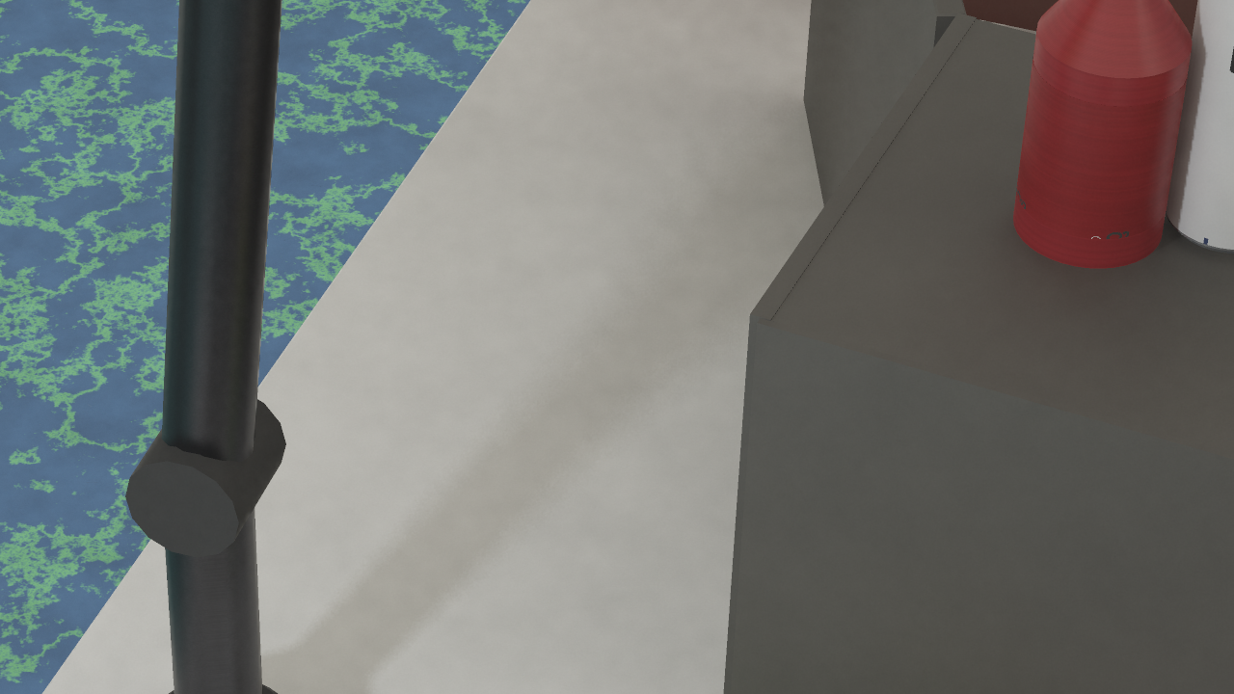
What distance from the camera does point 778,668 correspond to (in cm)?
148.6

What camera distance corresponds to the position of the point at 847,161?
6.160 feet

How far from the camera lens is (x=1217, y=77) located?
1382mm

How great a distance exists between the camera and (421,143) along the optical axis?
343.1cm

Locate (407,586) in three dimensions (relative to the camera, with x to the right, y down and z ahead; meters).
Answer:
(-0.105, 0.120, 1.710)

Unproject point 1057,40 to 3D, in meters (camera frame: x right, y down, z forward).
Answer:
(0.177, -0.123, 1.374)

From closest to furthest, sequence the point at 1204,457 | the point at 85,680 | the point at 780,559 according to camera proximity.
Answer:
the point at 1204,457 < the point at 780,559 < the point at 85,680

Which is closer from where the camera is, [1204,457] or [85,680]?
[1204,457]

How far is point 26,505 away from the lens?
2.968 metres

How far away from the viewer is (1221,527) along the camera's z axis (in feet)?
4.408

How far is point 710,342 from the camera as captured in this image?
73.94 inches

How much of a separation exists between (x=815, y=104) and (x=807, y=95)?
36 millimetres

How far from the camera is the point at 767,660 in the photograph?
1486 mm

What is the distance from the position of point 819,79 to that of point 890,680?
60.7 centimetres

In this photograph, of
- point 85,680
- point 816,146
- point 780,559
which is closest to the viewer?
point 780,559

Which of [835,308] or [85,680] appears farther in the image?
[85,680]

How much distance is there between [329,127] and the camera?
344.7 centimetres

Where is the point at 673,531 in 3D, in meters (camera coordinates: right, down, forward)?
(0.029, 0.095, 1.751)

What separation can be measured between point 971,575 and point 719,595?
12.51 inches

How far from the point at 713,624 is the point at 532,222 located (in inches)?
13.90

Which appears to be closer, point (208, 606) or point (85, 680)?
point (208, 606)

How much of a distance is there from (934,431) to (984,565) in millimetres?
67

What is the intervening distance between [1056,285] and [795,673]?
21.0 centimetres
